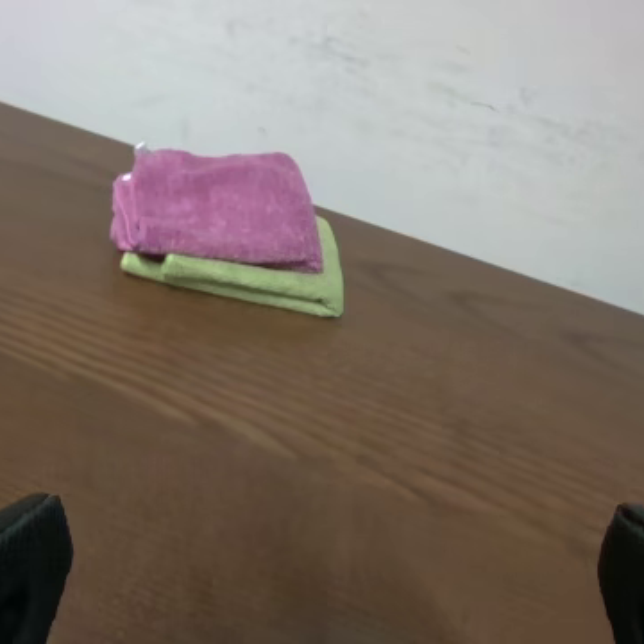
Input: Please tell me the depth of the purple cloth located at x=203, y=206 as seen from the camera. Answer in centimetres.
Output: 44
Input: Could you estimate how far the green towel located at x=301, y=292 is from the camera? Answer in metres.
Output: 0.44
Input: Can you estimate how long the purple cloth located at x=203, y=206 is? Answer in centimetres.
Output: 15
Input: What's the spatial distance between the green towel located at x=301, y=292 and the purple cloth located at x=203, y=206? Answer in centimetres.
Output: 10
